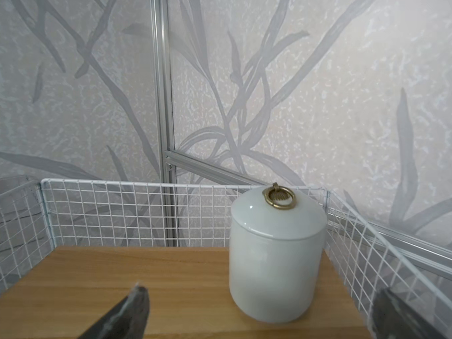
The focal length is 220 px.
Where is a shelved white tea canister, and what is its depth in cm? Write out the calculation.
Pixel: (276, 261)
Endpoints: (229, 250), (321, 255)
Span in pixels = sqrt((321 - 229)^2 + (255 - 250)^2) = 92 px
Actual span: about 6.8 cm
Distance from the camera = focal length * actual span / span in pixels = 220 * 6.8 / 92 = 16.3 cm
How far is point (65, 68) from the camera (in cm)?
45.9
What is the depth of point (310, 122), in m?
0.412
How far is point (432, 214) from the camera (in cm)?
33.1
